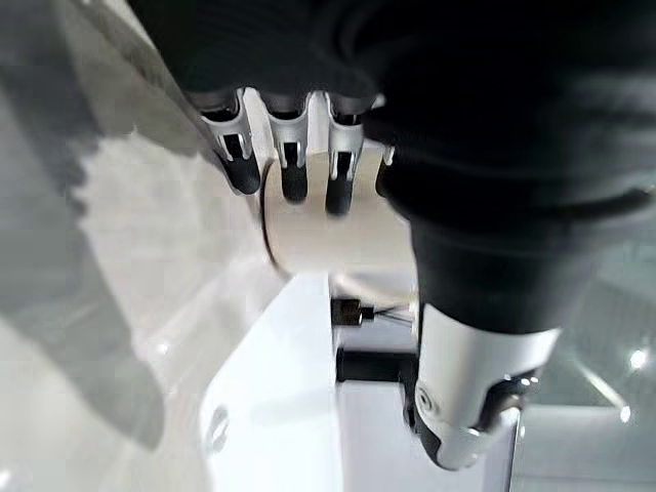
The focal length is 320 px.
I'd like the distance from the camera to the spot at (93,414). No need to be exact. Don't use digits.
ten centimetres

Which one's further back, the spot at (634,233) or the spot at (100,337)?
the spot at (100,337)

Camera distance of the spot at (115,17)? No need to be exact. Don't use digits.
ten centimetres

What's the camera's distance to the spot at (111,160)? No need to be exact. Don't use digits.
eleven centimetres

